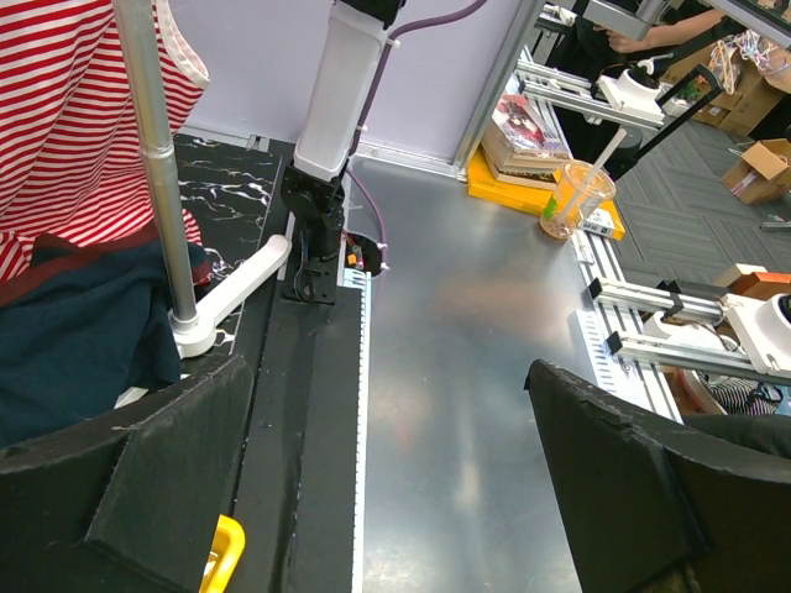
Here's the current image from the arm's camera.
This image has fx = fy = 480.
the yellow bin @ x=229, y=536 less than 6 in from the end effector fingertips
no

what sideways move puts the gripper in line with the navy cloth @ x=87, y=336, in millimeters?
Something like 266 mm to the left.

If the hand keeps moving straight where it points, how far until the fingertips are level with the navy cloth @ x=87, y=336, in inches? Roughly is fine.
6 in in the pointing direction.

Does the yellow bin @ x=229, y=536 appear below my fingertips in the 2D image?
Yes.

